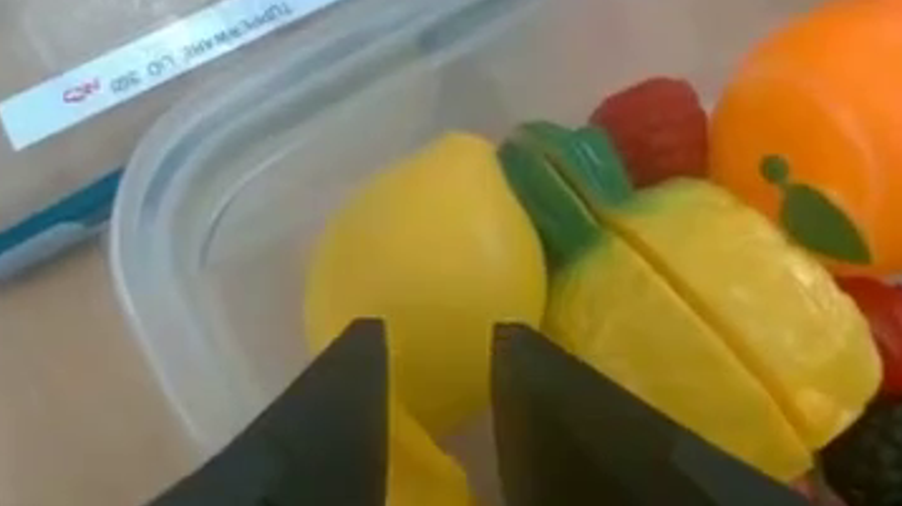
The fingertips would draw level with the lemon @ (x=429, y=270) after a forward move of 3.0 centimetres.
